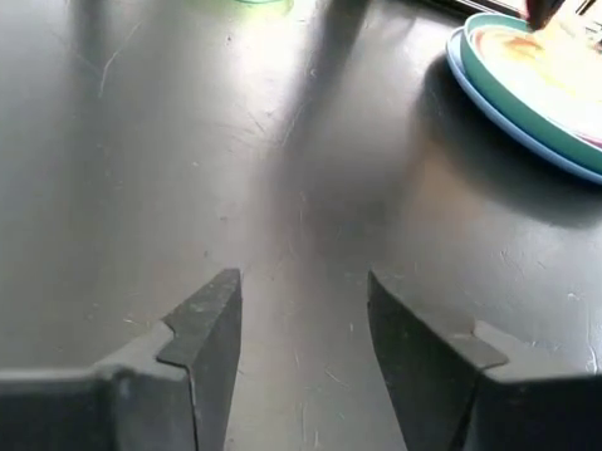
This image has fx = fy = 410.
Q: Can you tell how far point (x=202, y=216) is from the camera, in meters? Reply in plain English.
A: It's 0.235m away.
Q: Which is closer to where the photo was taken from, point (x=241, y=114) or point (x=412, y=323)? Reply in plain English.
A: Point (x=412, y=323) is nearer.
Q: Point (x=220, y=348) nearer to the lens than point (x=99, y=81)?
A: Yes.
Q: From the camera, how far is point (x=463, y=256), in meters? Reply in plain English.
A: I'd estimate 0.293m.
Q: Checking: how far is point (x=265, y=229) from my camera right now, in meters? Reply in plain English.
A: Looks like 0.246m.
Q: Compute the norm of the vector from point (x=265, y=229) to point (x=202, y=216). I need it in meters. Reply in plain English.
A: Roughly 0.038m.
